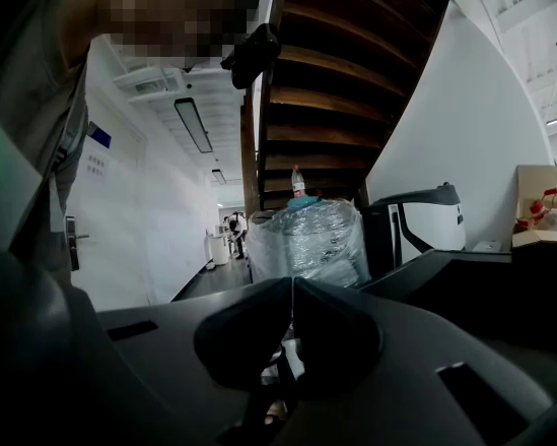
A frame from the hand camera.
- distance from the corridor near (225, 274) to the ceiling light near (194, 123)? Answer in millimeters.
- I'd say 2740 mm.
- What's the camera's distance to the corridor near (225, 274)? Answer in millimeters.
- Around 3101 mm.
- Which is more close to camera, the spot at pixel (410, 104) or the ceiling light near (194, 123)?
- That would be the spot at pixel (410, 104).
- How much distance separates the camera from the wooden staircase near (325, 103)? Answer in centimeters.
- Its depth is about 86.7 cm.
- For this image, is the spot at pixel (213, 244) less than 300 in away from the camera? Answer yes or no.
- yes
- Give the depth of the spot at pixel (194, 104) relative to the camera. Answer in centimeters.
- Looks like 122.5 cm.
